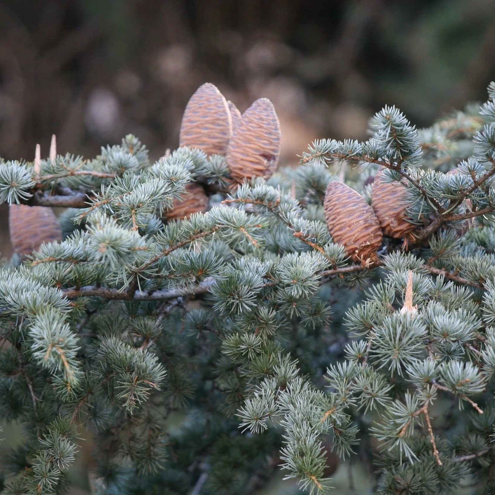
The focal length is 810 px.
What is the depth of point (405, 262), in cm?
60.2
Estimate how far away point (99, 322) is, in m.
0.630
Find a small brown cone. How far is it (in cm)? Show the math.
Position in the image: (254, 142)
Edge pixels: (242, 181), (266, 99)
Apparent size = sqrt((266 - 242)^2 + (181 - 99)^2) = 85 px
Actual size: about 7.5 cm
Depth = focal length * actual size / apparent size = 810 * 7.5 / 85 = 71.5 cm
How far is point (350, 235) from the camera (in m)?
0.626
